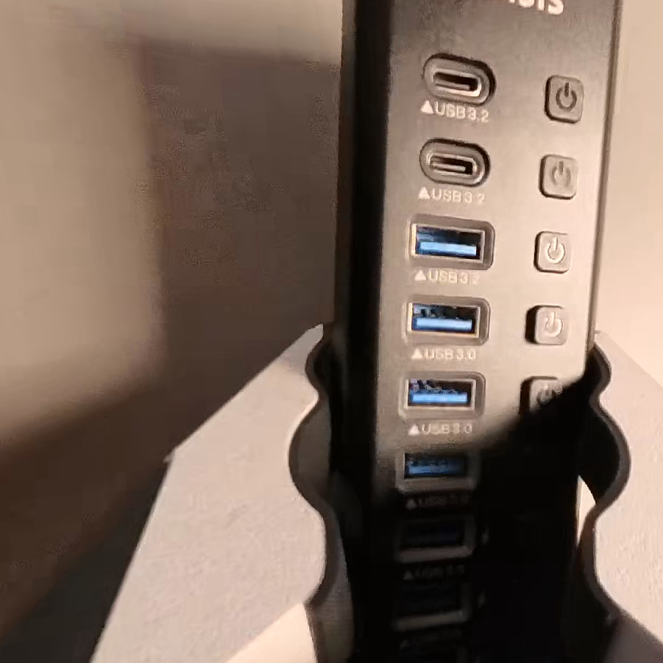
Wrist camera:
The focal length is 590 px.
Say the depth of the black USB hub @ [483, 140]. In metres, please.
0.104 m.
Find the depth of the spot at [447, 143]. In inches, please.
4.1 in.
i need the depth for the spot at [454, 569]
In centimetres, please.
10.3 cm.
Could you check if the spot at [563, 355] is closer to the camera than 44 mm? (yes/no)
No.
